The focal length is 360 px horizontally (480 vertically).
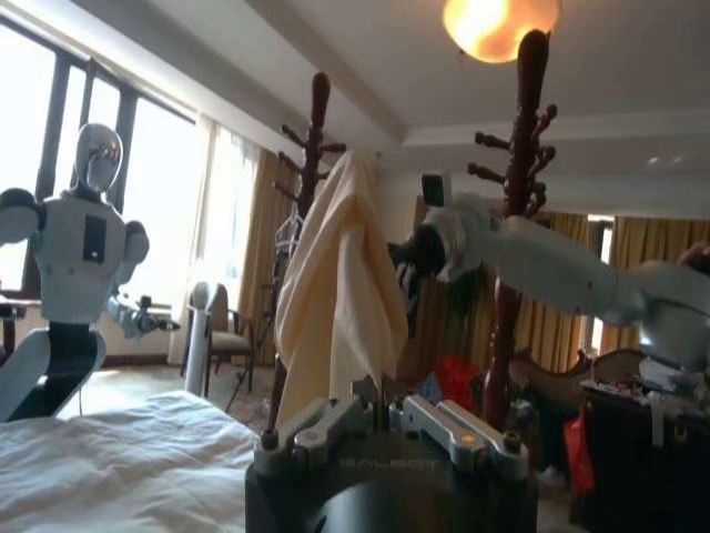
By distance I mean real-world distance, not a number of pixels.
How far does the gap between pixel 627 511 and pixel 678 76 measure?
95.80 inches

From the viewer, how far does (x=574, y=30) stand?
2473 millimetres

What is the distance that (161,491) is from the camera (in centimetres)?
95.0

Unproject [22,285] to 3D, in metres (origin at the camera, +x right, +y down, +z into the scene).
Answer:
(-3.209, 0.110, 3.388)

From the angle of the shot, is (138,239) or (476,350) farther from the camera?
(476,350)

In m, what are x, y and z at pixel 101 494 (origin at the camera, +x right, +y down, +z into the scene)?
(-0.656, 0.424, 0.901)

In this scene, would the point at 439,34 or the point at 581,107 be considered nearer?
the point at 439,34

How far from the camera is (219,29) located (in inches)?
118.04

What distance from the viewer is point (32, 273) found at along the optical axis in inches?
135.03

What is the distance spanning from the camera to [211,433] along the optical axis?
4.300 ft

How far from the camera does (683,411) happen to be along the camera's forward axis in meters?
2.465

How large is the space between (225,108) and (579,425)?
390.9 cm

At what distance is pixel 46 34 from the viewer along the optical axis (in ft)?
11.035

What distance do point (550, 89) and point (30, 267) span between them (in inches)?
194.59

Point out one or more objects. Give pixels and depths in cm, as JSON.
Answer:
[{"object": "dark wooden coat stand", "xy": [520, 178], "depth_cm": 109.2}, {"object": "glowing ceiling lamp", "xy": [499, 26], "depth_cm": 177.9}]

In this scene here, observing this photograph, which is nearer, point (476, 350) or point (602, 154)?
point (602, 154)

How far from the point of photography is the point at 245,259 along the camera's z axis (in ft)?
16.669

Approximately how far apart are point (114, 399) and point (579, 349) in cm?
516.9
